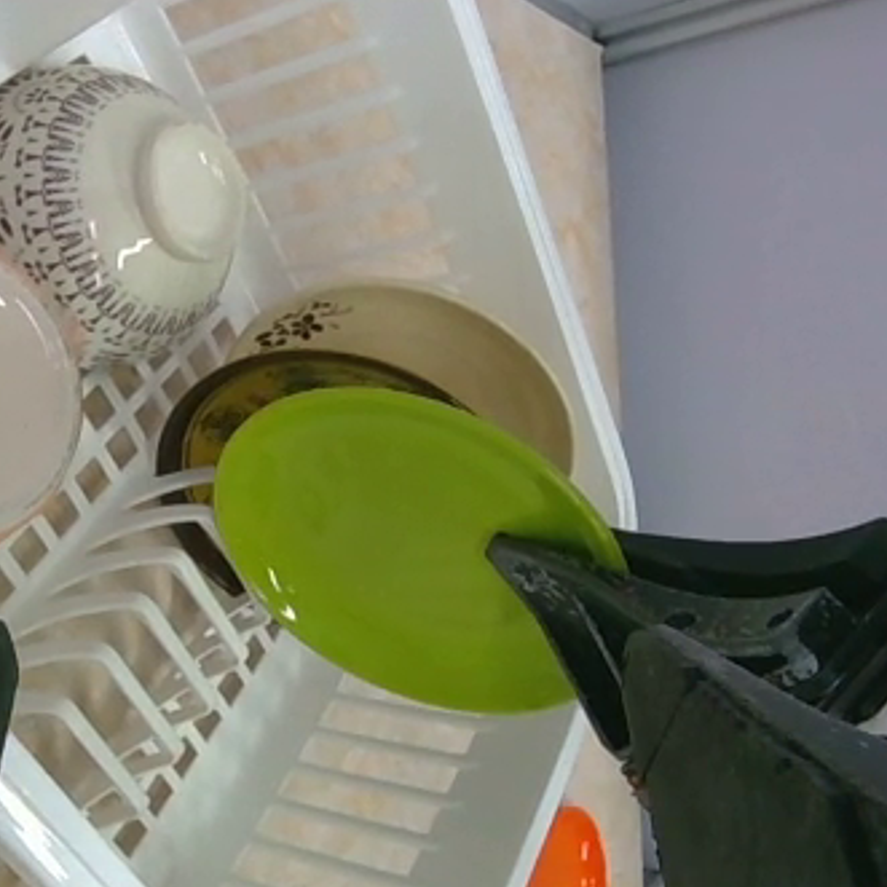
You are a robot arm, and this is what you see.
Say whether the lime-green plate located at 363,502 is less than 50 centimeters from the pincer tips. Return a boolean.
True
